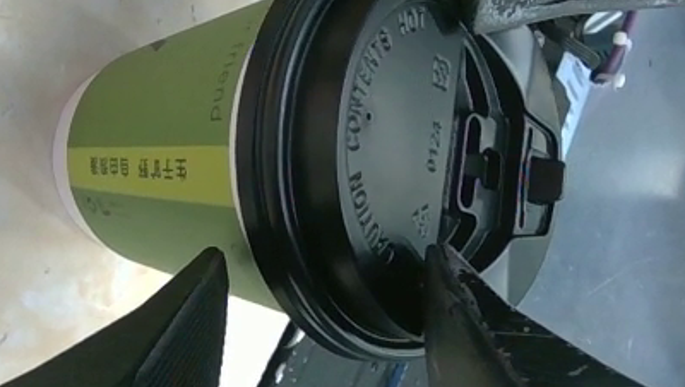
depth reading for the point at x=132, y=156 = 6.6 inches
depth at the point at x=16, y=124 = 8.0 inches
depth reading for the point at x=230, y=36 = 6.1 inches
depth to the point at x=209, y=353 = 4.5 inches
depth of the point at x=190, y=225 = 6.1 inches
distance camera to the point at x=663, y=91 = 22.1 inches
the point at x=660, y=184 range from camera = 22.1 inches
